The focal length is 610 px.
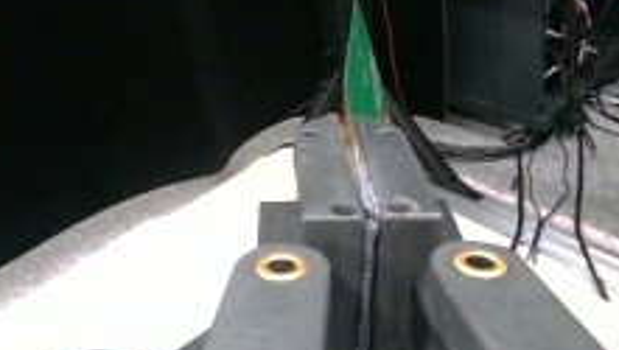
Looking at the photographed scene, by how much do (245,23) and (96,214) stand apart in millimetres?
582

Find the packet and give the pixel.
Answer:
(362, 65)

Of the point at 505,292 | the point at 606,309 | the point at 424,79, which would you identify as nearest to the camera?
the point at 505,292

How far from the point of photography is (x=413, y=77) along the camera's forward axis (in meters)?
1.732

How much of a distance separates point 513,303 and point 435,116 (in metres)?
1.819

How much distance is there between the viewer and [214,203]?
1.864 ft

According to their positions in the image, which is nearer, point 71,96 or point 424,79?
point 71,96

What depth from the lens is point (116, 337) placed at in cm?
44.9

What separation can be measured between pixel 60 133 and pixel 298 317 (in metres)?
1.347

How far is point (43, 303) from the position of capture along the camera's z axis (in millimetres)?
484

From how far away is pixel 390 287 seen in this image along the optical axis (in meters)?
0.081

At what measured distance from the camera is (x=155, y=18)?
4.285 feet

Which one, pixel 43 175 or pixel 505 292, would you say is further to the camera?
pixel 43 175

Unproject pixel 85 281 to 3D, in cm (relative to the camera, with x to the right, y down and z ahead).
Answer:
(-18.3, 8.6, 50.0)

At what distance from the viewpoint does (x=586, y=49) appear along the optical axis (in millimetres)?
1771

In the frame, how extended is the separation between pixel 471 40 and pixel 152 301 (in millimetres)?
1376

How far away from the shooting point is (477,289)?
0.067 metres

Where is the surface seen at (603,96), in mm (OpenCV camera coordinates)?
(883, -238, 1834)
